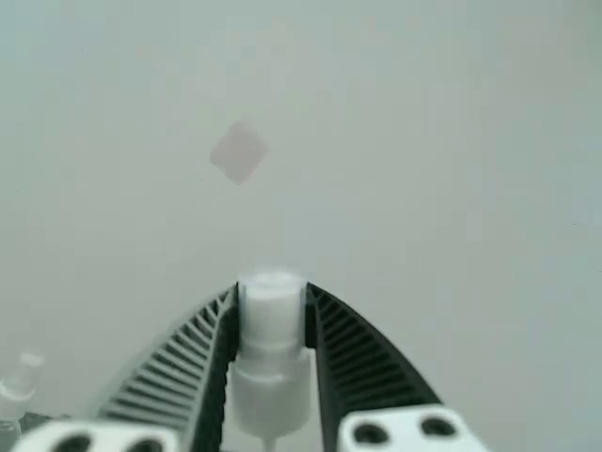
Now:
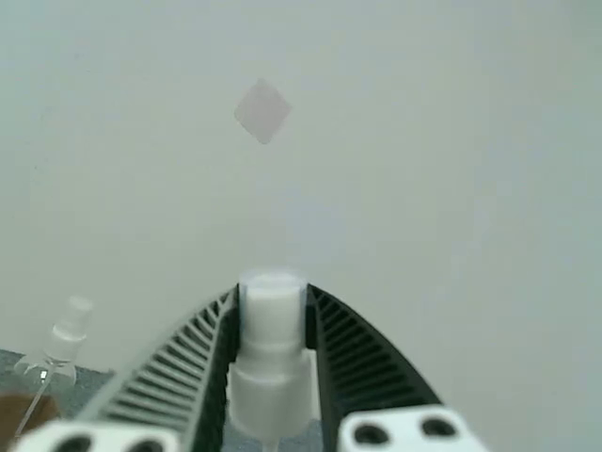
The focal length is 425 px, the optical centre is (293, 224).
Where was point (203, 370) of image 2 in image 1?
on the gripper
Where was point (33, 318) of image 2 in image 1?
out of view
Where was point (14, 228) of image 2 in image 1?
out of view
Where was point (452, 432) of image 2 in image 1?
on the gripper
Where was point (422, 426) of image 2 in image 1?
on the gripper
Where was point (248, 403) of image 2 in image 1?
moved
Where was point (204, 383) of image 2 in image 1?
on the gripper
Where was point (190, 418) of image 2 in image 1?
on the gripper
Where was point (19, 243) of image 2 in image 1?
out of view
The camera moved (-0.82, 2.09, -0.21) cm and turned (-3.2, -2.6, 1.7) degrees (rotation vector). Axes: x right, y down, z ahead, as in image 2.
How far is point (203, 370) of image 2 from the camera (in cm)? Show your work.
In image 1: it moves with the camera, so can't triangulate
Depth by eye ≈ 9.1 cm
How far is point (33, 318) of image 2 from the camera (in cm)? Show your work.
In image 1: out of view, so can't triangulate
Depth by eye ≈ 50.1 cm
